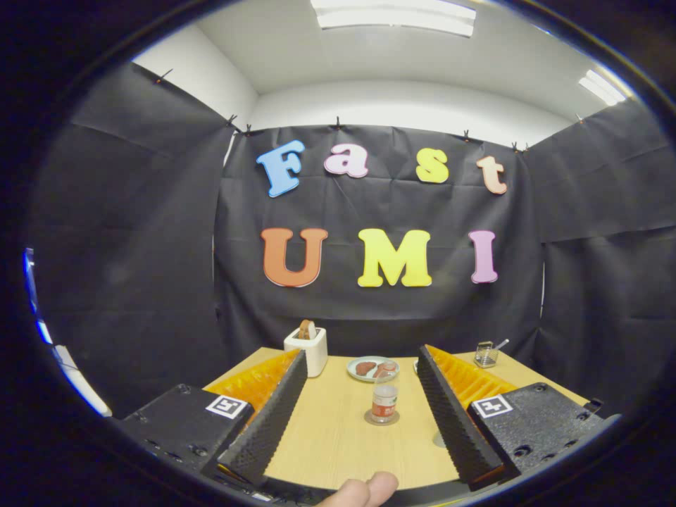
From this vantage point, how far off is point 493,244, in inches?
39.0 in

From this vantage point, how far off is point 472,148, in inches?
42.9 in

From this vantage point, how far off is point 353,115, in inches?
48.4 in

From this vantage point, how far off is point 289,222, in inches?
42.6 in

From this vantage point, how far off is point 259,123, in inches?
50.5 in

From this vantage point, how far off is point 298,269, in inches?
41.0 in

